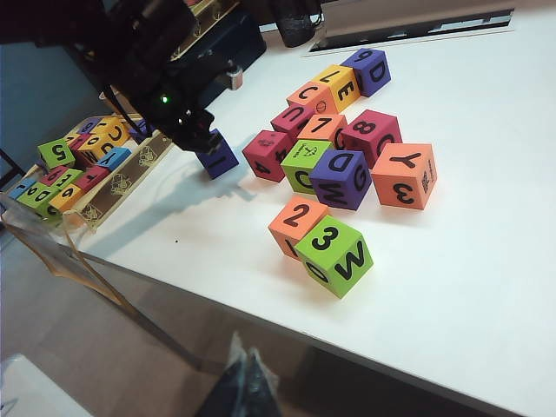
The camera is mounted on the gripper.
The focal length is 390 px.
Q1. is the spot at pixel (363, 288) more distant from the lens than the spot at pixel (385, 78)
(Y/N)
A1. N

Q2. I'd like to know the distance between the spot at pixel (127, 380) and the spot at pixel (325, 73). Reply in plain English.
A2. Roughly 120.8 cm.

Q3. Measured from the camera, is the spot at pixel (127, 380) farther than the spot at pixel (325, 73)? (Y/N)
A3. Y

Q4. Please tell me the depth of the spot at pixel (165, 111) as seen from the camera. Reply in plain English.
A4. 45.5 cm from the camera.

